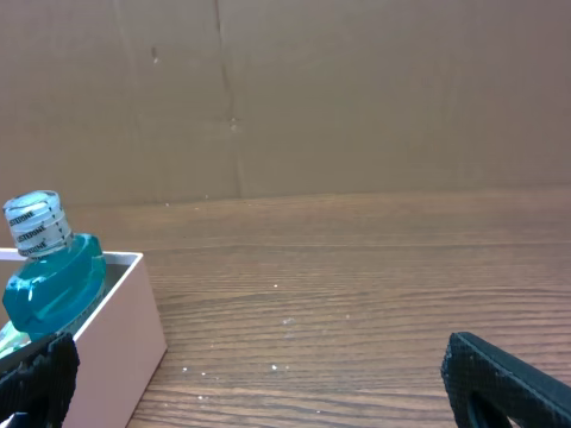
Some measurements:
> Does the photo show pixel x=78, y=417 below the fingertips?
Yes.
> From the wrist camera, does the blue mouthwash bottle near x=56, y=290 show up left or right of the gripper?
Hmm, left.
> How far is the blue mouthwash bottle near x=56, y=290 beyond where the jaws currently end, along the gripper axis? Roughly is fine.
Approximately 12 cm.
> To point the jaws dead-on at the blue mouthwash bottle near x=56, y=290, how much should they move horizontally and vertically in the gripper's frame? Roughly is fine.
Move the gripper 12 cm left and 7 cm down.
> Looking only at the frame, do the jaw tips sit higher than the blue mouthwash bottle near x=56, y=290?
No.
